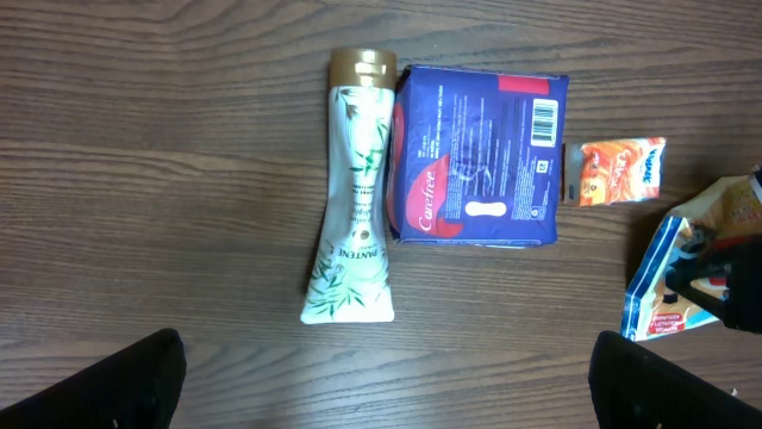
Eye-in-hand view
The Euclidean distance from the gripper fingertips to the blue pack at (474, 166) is 197mm.
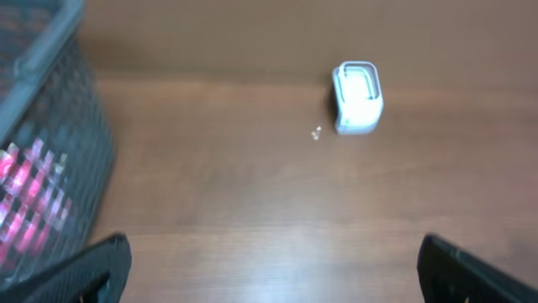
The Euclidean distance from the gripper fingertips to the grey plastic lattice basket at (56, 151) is 316mm.
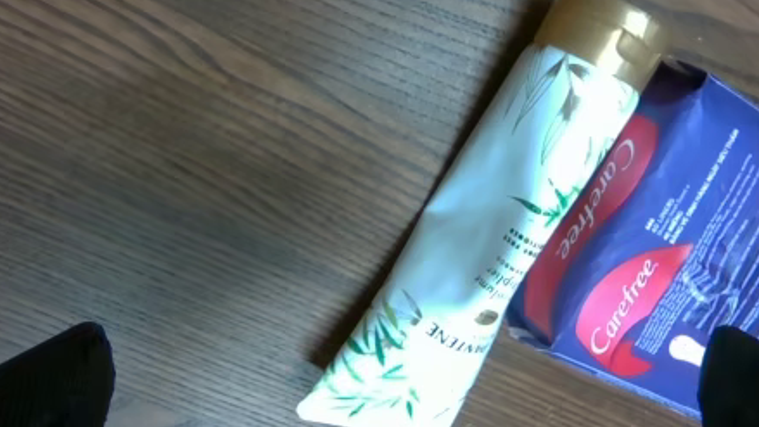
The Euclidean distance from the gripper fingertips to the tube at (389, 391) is 154mm.
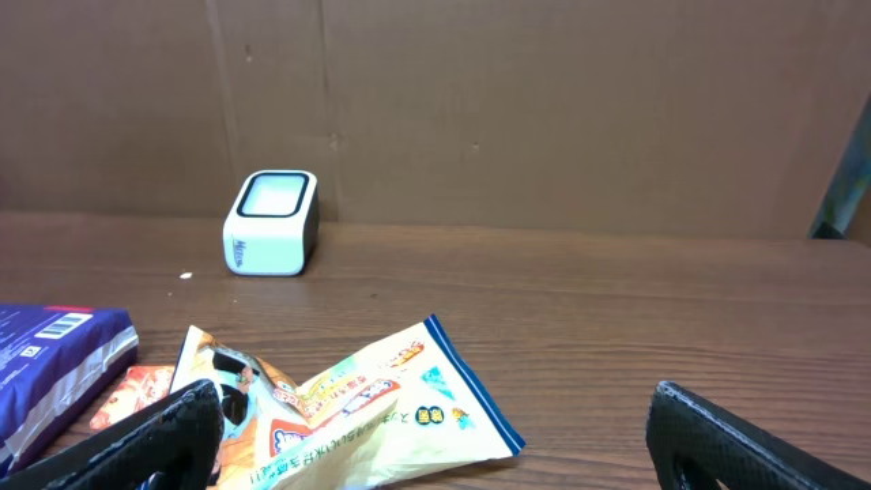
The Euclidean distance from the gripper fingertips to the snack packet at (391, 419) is 188mm.
